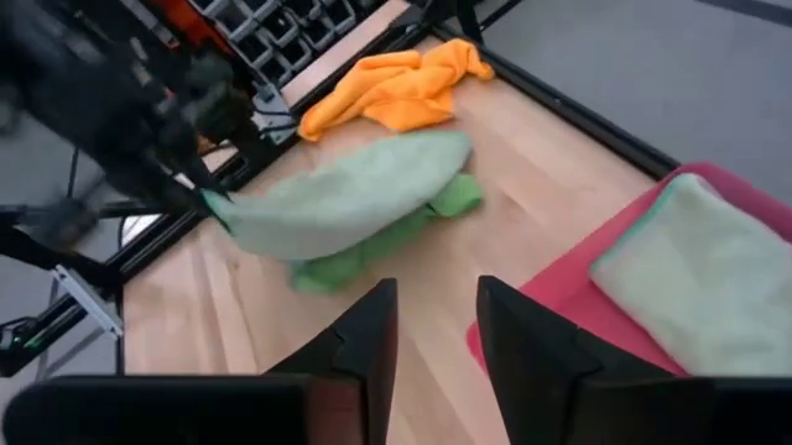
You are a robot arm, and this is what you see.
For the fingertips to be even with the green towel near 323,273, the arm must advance 369 mm.
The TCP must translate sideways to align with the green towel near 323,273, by 107 mm left.
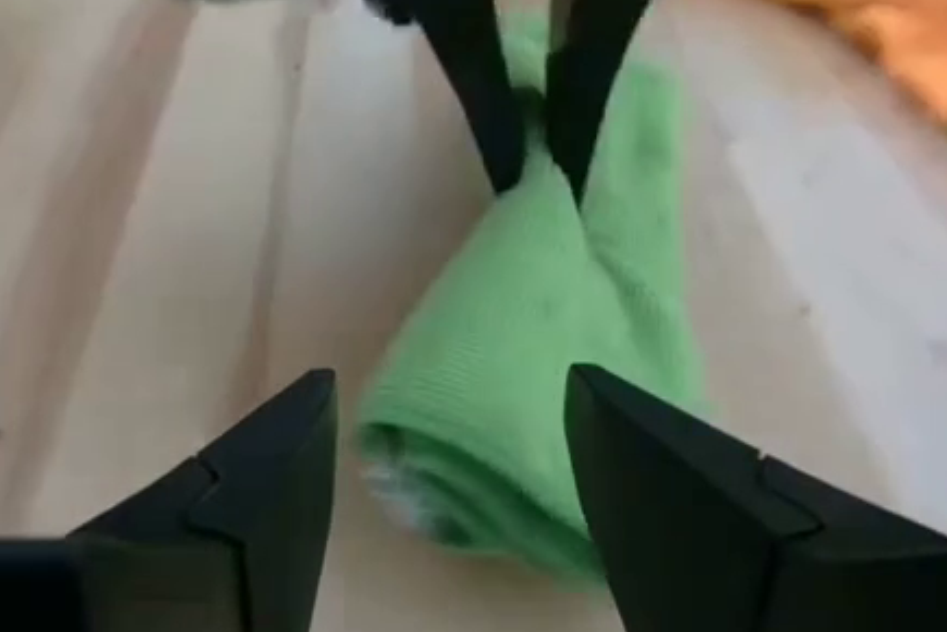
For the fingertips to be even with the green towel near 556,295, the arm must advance 53 mm.
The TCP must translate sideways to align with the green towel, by 29 mm right.
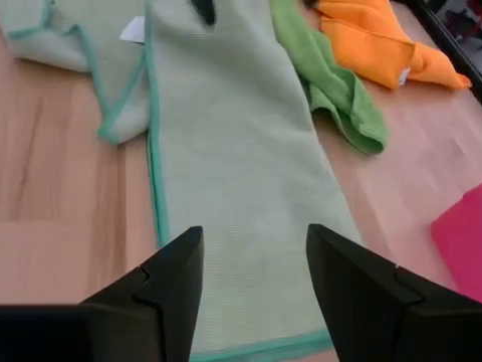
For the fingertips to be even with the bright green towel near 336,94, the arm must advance 281 mm.
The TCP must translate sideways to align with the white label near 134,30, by 107 mm left.
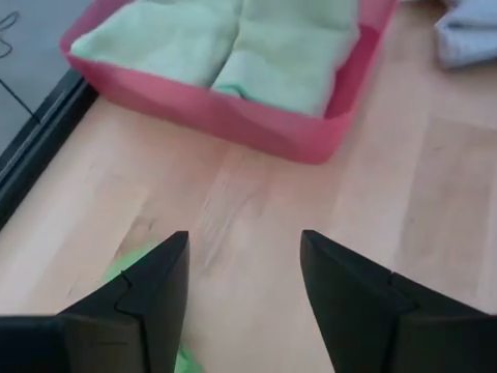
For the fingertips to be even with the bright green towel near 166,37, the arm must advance 246 mm.
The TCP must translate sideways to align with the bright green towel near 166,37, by 58 mm left.
